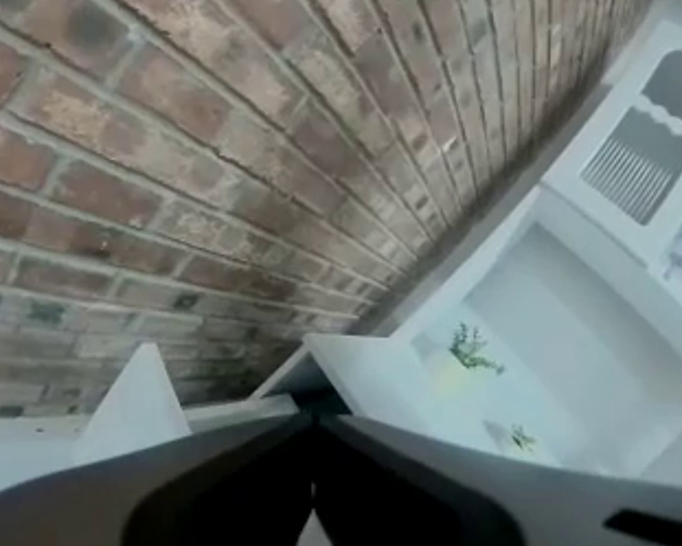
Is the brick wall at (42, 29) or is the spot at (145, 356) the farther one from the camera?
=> It's the spot at (145, 356).
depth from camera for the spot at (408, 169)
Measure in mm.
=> Depth: 577 millimetres.
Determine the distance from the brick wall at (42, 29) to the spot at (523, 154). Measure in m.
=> Somewhere around 1.072 metres.
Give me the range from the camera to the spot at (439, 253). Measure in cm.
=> Roughly 95.3 centimetres from the viewpoint.
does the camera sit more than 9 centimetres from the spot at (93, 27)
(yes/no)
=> Yes.
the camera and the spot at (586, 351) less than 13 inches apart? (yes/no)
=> No.
